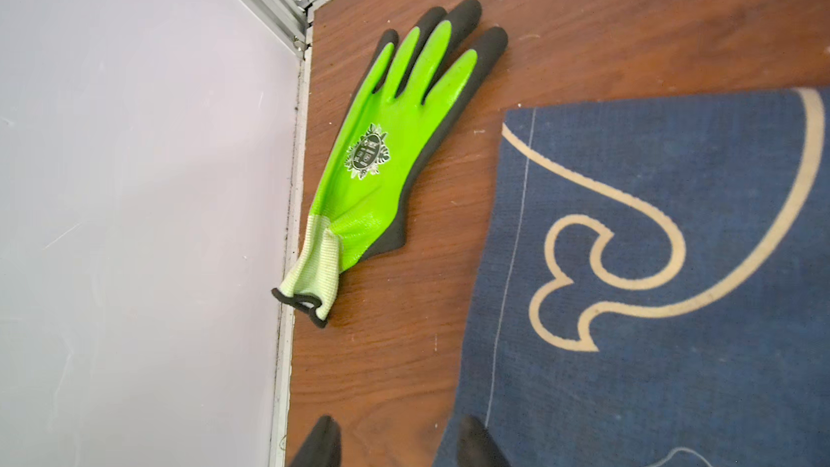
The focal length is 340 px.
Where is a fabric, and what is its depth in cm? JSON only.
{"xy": [670, 379], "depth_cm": 14.5}
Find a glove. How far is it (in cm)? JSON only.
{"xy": [408, 105], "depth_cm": 23.6}
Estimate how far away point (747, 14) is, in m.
0.164
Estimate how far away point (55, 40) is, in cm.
22.2
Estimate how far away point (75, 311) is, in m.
0.210
